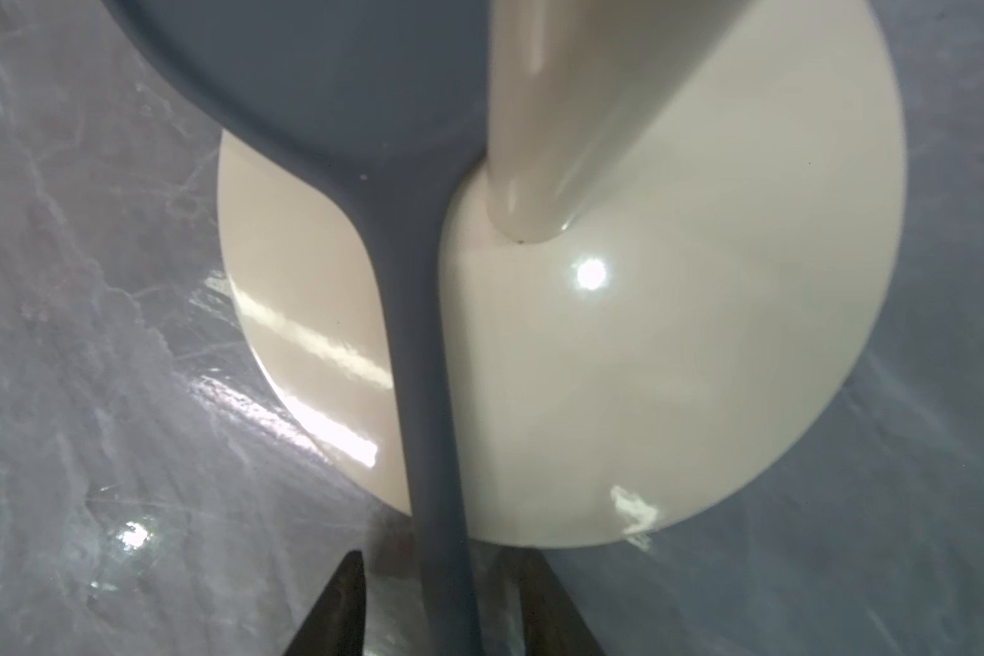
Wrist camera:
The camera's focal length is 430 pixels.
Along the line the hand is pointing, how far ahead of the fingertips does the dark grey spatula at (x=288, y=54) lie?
About 1.9in, forward only.
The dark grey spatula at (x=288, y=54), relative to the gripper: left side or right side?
Left, I think.
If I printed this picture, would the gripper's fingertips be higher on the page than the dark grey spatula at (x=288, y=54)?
No.
